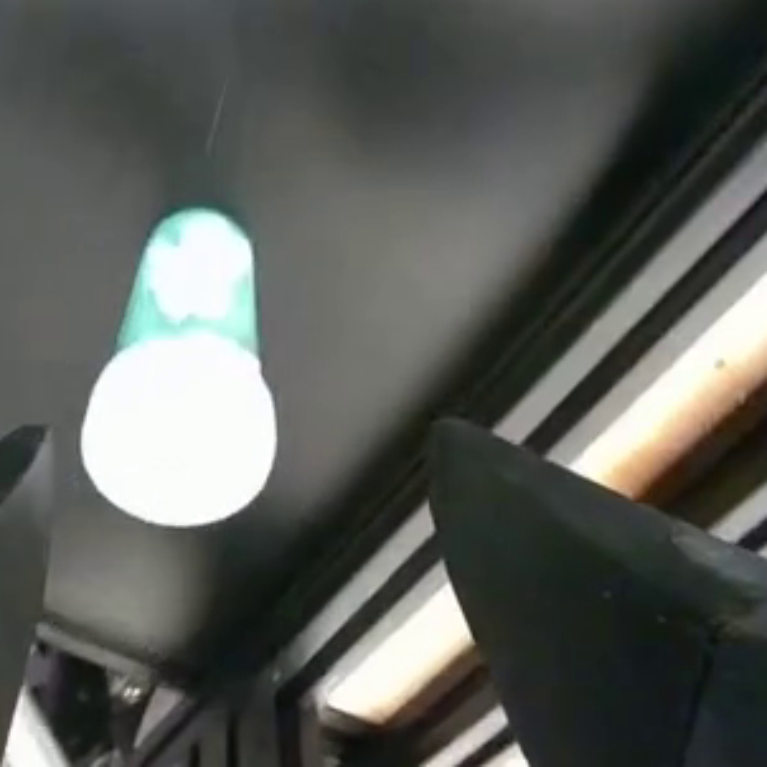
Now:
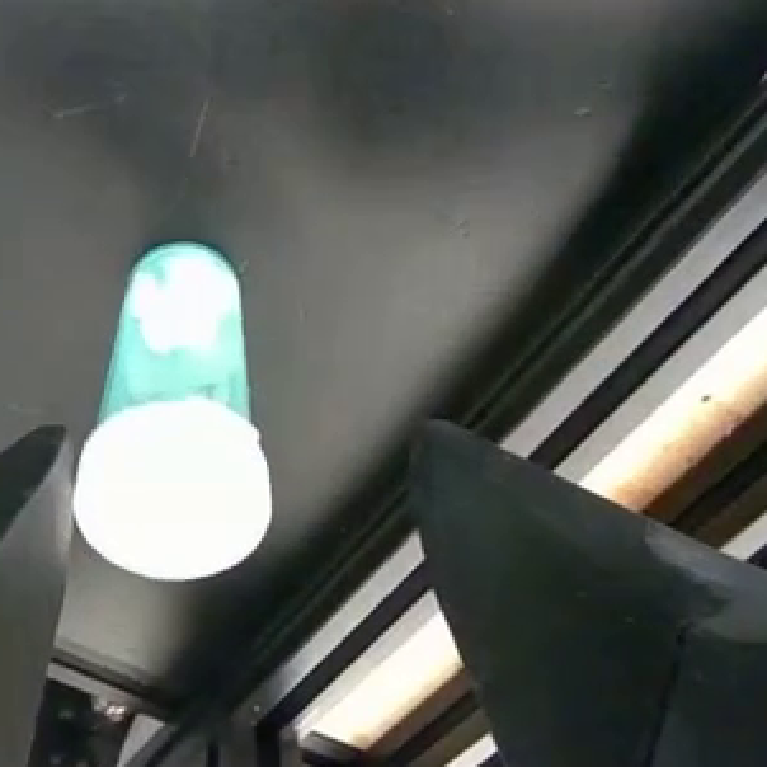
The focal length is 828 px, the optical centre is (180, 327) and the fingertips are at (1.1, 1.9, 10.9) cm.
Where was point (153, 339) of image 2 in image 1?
[166, 303]
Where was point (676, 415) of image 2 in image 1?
[688, 380]
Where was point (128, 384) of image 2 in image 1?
[140, 337]
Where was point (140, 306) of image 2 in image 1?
[155, 270]
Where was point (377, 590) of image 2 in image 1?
[396, 554]
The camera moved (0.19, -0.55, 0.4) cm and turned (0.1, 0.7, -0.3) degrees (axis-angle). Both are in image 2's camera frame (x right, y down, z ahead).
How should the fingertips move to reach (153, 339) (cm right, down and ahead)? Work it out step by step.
Match in image 1: (166, 303)
Lens distortion: small
Without the rotation = (166, 303) rotated by (-0.1, -0.7, 0.3) degrees = (156, 304)
Disparity in y = 304 - 339 = -35 px
Pixels from centre = 304 - 327 = -23 px
Depth = (focal length · move down - pixels from centre · move ahead) / disparity = (828 · (-0.55) - (-23) · 0.4) / (-35) = (-455.4 - (-9.2)) / (-35) = -446.2 / (-35) = 12.7 cm
Right of the camera = (x - centre x) · depth / focal length = (153 - 180) · 12.7 / 828 = -0.4 cm
Down from the camera = (y - centre y) · depth / focal length = (339 - 327) · 12.7 / 828 = 0.2 cm
From the fingertips = (right, down, depth) - fingertips = (-0.4, 0.2, 12.7) - (1.1, 1.9, 10.9) = (-1.5, -1.7, 1.8) cm
Would the fingertips close on that exact spot? no
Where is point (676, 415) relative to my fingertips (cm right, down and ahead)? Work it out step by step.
Match in image 1: (688, 380)
Lens distortion: small
Without the rotation = (688, 380) rotated by (-0.1, -0.7, 0.3) degrees = (674, 384)
Disparity in y = 384 - 415 = -31 px
Pixels from centre = 384 - 327 = 57 px
Depth = (focal length · move down - pixels from centre · move ahead) / disparity = (828 · (-0.55) - 57 · 0.4) / (-31) = (-455.4 - 22.8) / (-31) = -478.2 / (-31) = 15.4 cm
Right of the camera = (x - centre x) · depth / focal length = (676 - 180) · 15.4 / 828 = 9.2 cm
Down from the camera = (y - centre y) · depth / focal length = (415 - 327) · 15.4 / 828 = 1.6 cm
From the fingertips = (right, down, depth) - fingertips = (9.2, 1.6, 15.4) - (1.1, 1.9, 10.9) = (8.1, -0.3, 4.5) cm
Would the fingertips close on that exact spot? no
